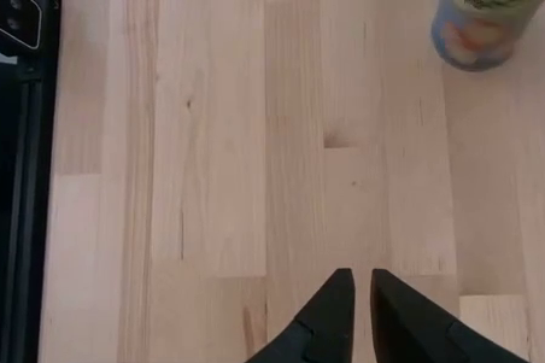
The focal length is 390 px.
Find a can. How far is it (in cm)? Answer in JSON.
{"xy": [478, 28], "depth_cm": 24.9}
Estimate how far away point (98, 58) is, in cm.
33.7
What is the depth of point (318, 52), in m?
0.316
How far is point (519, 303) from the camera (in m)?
0.276
